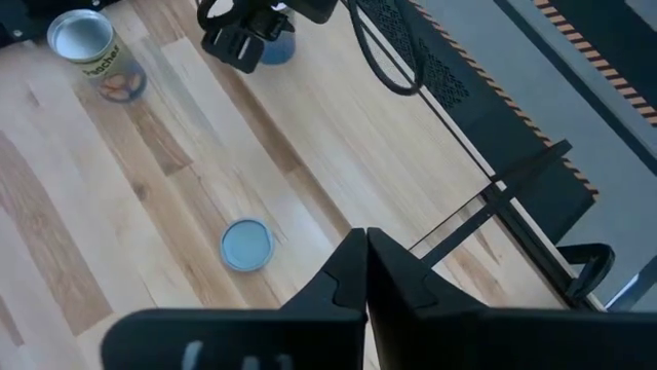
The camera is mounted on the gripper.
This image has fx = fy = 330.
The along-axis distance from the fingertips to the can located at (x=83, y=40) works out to 0.32 m.
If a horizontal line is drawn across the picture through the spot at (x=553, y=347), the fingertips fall above it.
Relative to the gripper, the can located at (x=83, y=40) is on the left.
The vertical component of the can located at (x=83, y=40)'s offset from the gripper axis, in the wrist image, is 0.08 m up.
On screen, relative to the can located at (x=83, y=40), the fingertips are lower.
